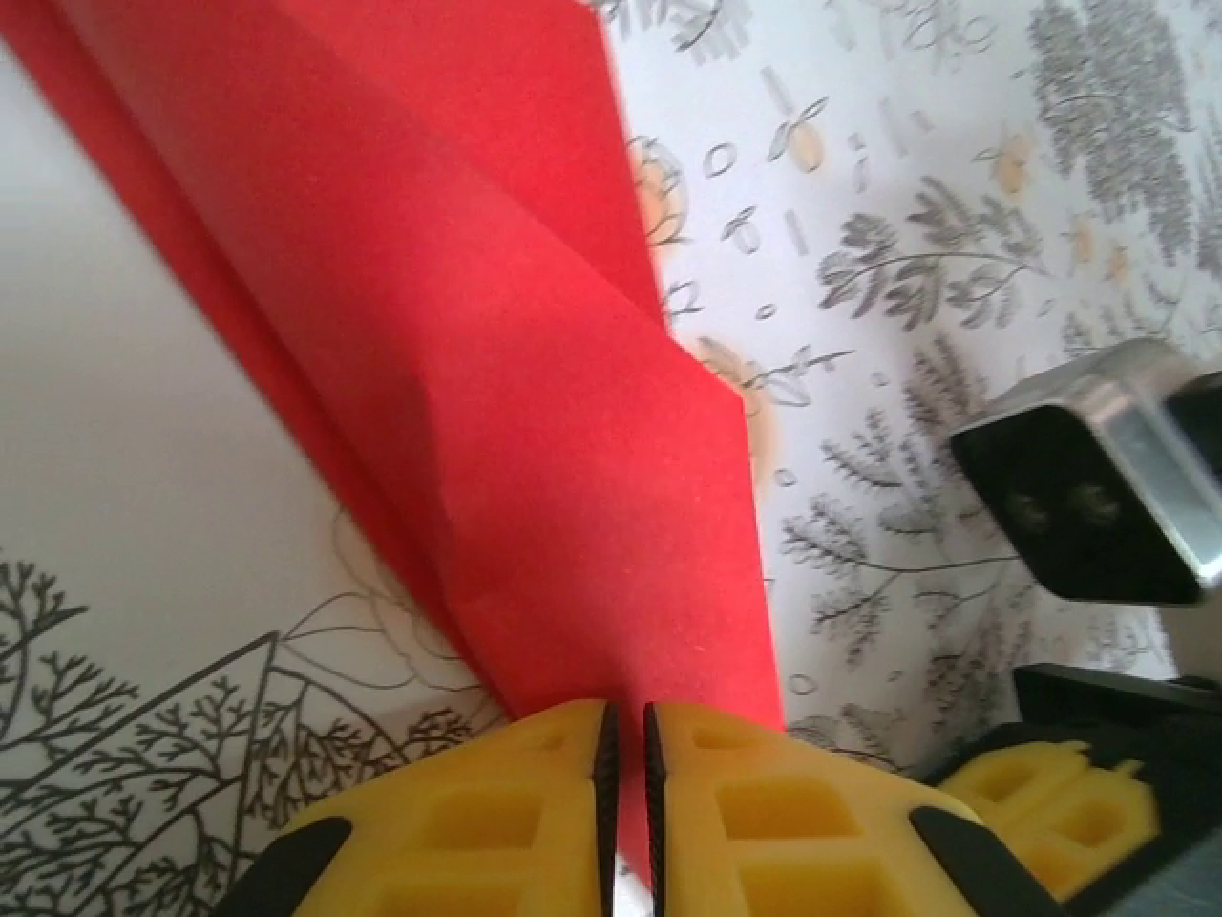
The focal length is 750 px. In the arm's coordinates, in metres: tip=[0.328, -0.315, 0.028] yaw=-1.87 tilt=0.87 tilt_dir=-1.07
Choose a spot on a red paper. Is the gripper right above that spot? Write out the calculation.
Red paper: at (468, 354)
Where the gripper would land: (575, 716)
Offset right in the image ≈ -0.024 m
Offset up in the image ≈ 0.045 m
Image right, in the arm's axes = (cos(yaw), sin(yaw)) = (cos(-1.87), sin(-1.87)) = (-0.295, -0.956)
Image up, in the arm's axes = (-sin(yaw), cos(yaw)) = (0.956, -0.295)
Move = offset right × image right + offset up × image up = -0.024 × (-0.295, -0.956) + 0.045 × (0.956, -0.295) = (0.050, 0.010) m
Target = tip + move = (0.328, -0.315) + (0.050, 0.010) = (0.378, -0.305) m
Distance to move = √(0.050² + 0.010²) = 0.051 m
Lined up (within 0.02 m)? 0.051 ≥ 0.02, so no
